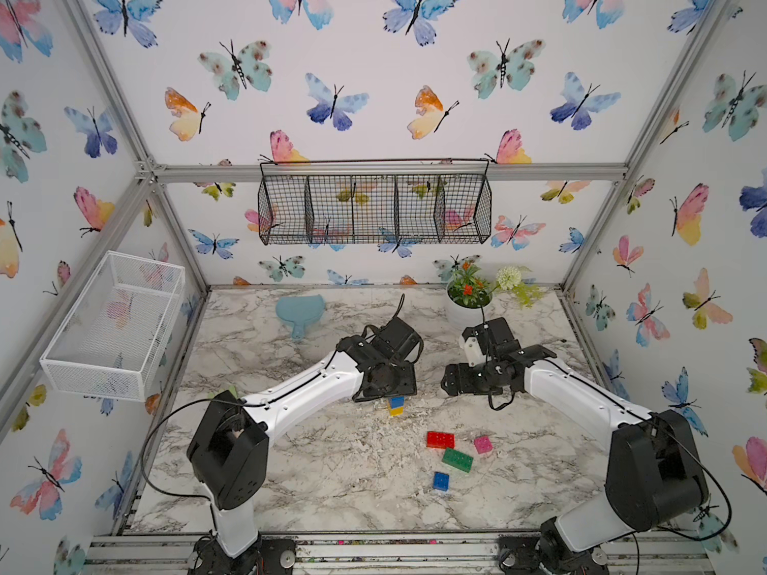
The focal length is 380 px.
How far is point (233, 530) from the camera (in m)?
0.582
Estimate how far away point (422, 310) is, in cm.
117.6
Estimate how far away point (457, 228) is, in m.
1.124
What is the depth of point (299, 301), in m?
1.198
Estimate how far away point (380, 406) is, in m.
0.968
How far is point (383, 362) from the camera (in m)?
0.609
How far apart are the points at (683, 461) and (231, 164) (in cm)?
103.6
